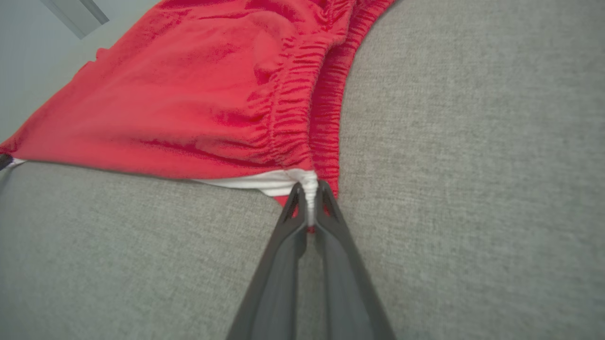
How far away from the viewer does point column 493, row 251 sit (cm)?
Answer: 7.8 centimetres or so.
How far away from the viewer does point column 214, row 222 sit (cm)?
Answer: 11.3 centimetres or so.
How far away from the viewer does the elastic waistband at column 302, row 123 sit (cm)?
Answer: 10.8 centimetres or so.
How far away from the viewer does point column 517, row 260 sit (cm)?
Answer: 7.5 centimetres or so.
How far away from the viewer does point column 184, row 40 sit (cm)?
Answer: 18.6 centimetres or so.
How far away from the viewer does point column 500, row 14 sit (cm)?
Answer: 12.6 centimetres or so.
